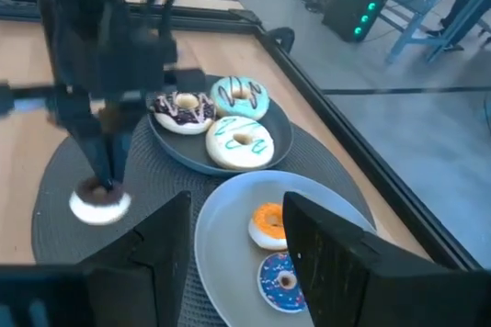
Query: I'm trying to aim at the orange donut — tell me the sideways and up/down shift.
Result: Right 4.9 cm / down 9.8 cm.
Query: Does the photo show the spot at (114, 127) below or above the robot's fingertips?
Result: Above.
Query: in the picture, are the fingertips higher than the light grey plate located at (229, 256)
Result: Yes.
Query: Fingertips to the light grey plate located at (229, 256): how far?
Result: 18.5 cm.
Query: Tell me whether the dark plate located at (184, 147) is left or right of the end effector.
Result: Left.
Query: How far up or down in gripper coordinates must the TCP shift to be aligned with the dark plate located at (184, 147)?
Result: Down 5.7 cm.
